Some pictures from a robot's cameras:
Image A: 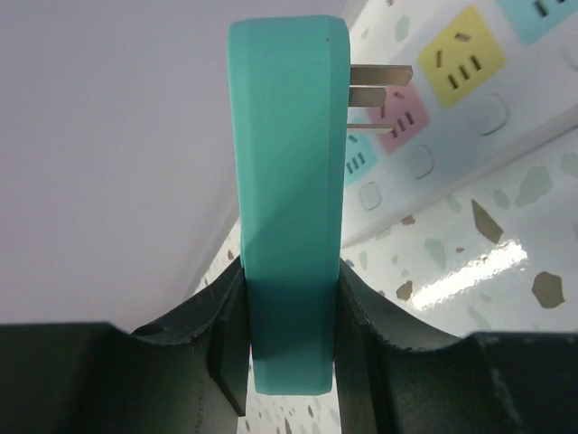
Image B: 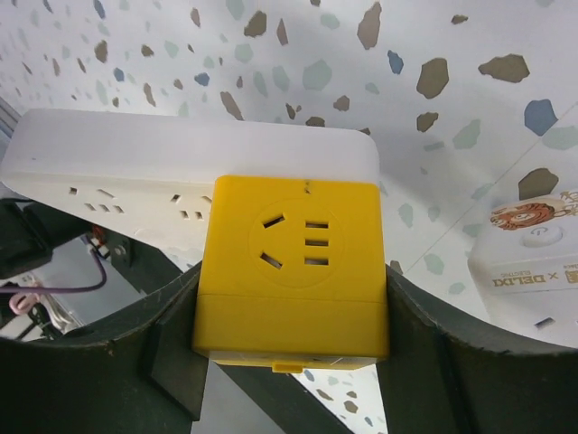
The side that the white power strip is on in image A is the right.
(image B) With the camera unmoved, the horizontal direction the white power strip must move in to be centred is right.
